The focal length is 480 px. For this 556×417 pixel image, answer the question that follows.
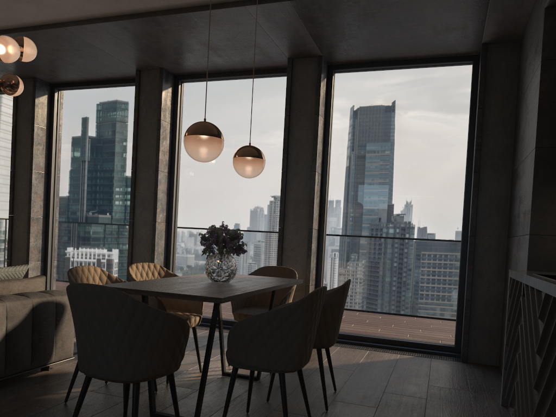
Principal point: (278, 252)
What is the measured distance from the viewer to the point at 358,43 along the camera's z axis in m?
4.63

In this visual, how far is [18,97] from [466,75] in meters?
5.57

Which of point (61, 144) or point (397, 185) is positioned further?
point (61, 144)

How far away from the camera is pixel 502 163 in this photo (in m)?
4.46

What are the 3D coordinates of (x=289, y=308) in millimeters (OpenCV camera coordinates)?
(59, 279, 2407)

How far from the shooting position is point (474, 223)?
14.8 ft

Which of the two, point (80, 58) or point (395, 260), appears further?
point (80, 58)

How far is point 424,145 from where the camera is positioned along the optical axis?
4943 mm

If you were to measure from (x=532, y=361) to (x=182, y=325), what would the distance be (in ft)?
5.71

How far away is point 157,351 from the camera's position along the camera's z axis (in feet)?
7.33

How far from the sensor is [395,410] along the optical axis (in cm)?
314

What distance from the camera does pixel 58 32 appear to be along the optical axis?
188 inches

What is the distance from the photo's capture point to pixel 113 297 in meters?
2.09

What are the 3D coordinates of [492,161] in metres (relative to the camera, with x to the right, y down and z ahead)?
(2.01, -0.85, 4.49)

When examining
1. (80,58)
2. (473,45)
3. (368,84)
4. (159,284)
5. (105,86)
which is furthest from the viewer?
(105,86)

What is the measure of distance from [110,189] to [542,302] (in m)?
5.36

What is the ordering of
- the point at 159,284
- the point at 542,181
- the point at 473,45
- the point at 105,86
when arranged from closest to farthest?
the point at 159,284, the point at 542,181, the point at 473,45, the point at 105,86

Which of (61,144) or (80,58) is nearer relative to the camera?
(80,58)

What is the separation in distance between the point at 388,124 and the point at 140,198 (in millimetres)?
2982

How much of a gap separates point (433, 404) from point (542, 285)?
141 centimetres

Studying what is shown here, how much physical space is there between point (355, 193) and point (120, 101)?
10.8ft

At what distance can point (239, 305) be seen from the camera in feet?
13.5

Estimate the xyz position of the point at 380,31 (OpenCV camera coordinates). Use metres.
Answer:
(0.93, -2.00, 4.35)
